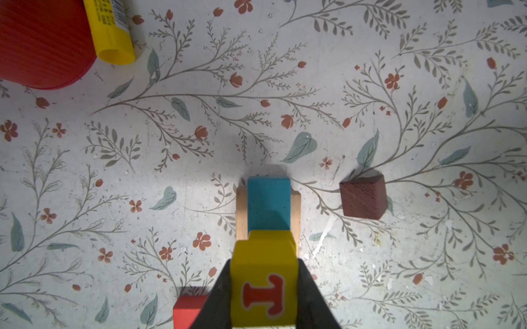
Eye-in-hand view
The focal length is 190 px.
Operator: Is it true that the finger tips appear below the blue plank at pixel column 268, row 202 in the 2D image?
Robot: yes
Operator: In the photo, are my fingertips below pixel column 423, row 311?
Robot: no
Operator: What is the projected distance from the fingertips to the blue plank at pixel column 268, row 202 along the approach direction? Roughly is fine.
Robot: 0.04 metres
